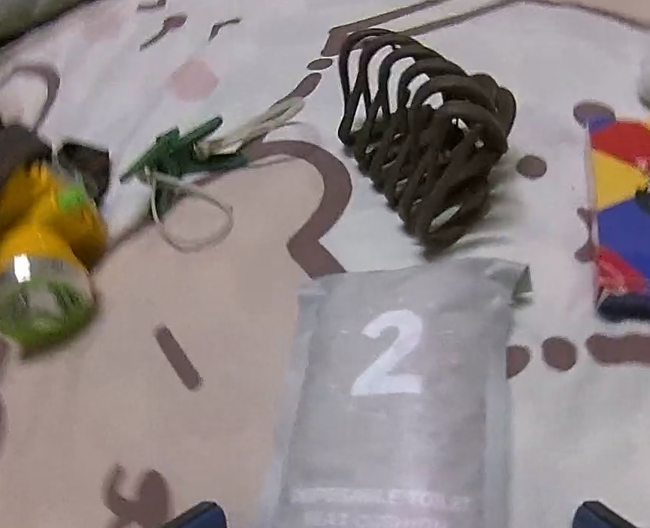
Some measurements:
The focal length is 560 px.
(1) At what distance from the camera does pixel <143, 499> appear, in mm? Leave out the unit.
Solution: 175
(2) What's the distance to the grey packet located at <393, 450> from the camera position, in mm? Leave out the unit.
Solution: 153
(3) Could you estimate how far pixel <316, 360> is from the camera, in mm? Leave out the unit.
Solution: 181
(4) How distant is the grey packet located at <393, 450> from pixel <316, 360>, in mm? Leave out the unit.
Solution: 42
